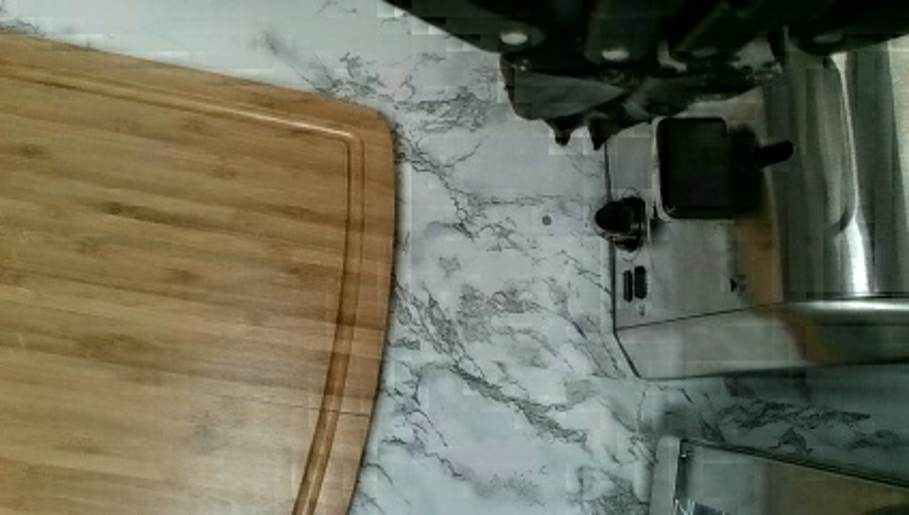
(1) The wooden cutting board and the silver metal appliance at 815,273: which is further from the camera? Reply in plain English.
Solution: That would be the wooden cutting board.
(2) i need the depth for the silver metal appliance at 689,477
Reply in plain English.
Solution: About 12.3 inches from the camera.
